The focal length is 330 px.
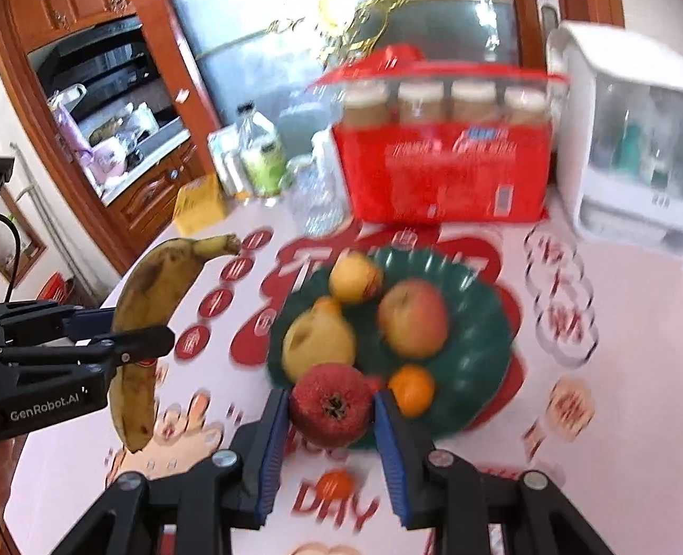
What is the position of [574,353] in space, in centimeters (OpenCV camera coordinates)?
(23.5, 6.9, 25.6)

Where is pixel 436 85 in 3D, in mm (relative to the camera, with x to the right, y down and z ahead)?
(113, -233, 325)

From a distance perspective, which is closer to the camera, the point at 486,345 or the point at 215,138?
the point at 486,345

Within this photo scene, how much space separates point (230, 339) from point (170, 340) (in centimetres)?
20.4

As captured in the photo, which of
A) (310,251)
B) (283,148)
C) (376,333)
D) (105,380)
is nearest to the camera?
(105,380)

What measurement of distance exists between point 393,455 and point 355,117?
364mm

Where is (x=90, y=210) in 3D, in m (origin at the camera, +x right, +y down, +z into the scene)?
(-0.969, -0.295, 0.959)

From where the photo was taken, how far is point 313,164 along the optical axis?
1.755 feet

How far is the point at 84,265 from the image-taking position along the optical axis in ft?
3.91

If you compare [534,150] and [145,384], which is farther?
[534,150]

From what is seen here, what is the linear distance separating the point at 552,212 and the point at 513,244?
120 mm

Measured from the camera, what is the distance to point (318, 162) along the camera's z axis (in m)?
0.54

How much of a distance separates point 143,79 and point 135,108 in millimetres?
509

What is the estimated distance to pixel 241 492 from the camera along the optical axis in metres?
0.06

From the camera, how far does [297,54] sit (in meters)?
0.48

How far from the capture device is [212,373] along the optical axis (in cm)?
33.6

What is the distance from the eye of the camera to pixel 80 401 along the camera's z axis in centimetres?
8.7

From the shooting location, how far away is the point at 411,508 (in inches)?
2.38

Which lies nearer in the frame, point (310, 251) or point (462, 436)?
point (462, 436)

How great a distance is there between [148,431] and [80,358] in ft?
0.32

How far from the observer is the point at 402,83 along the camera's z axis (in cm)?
33.4

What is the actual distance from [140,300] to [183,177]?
5.285 ft

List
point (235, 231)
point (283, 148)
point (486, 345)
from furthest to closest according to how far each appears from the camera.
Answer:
1. point (283, 148)
2. point (235, 231)
3. point (486, 345)
